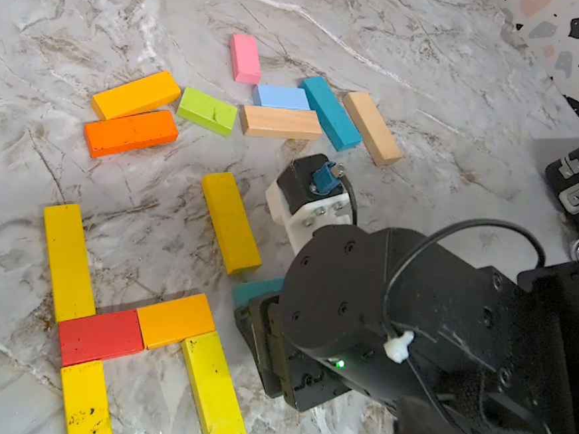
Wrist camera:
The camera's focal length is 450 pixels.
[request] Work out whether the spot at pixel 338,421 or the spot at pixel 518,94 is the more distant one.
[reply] the spot at pixel 518,94
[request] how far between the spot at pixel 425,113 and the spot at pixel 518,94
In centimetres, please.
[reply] about 19cm
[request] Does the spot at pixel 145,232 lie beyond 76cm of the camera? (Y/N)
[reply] N
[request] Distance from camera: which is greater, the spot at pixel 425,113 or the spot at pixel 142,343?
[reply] the spot at pixel 425,113
